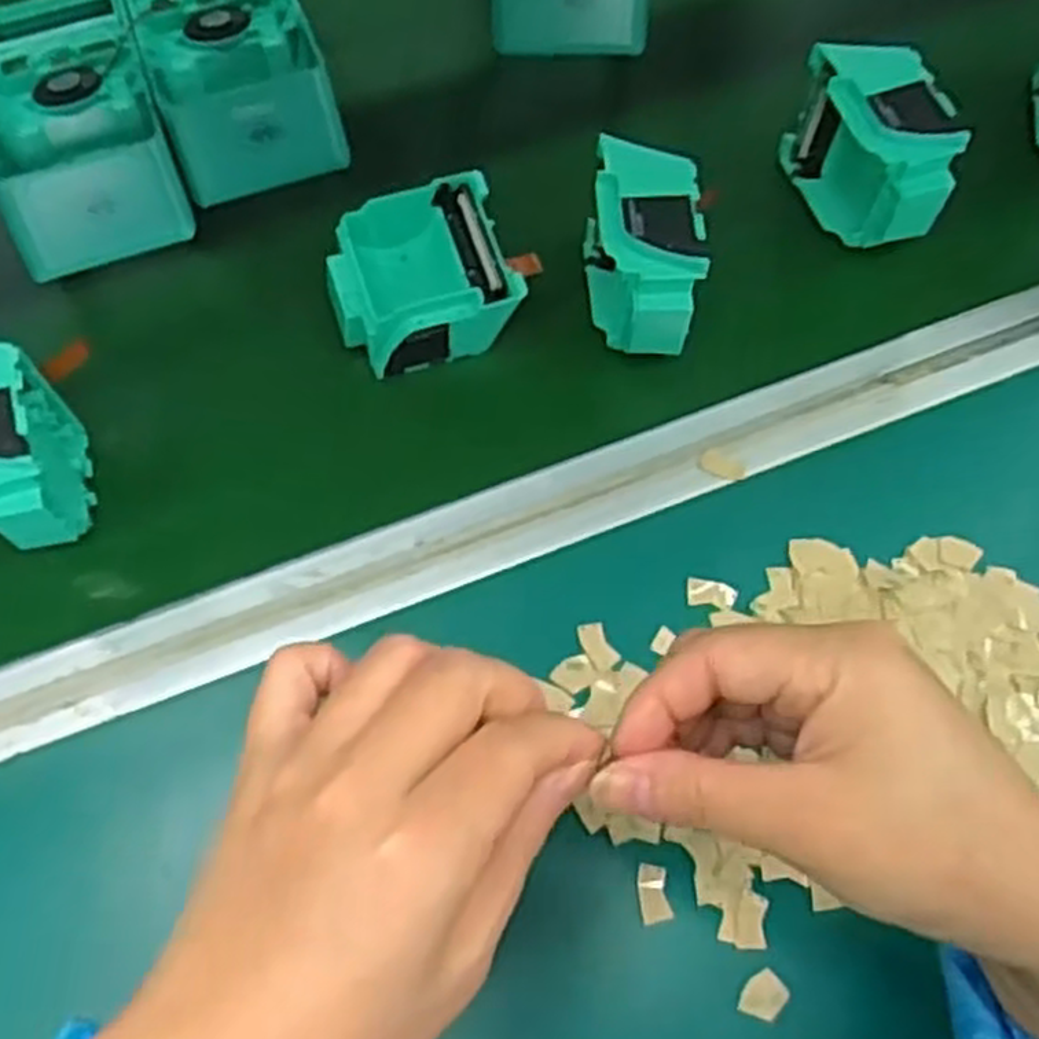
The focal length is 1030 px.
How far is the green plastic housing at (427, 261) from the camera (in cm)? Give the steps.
Opposite edges: (339, 333), (524, 277)
Physical size ~ 9.0 cm
Size in pixels = sqrt((524 - 339)**2 + (333 - 277)**2) = 193 px
Distance from the camera = focal length * physical size / size in pixels = 1030 * 9.0 / 193 = 48.0 cm
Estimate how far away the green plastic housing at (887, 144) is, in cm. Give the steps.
Opposite edges: (874, 45), (874, 247)
Physical size ~ 9.5 cm
Size in pixels = 247 - 45 = 202 px
Distance from the camera = focal length * physical size / size in pixels = 1030 * 9.5 / 202 = 48.4 cm
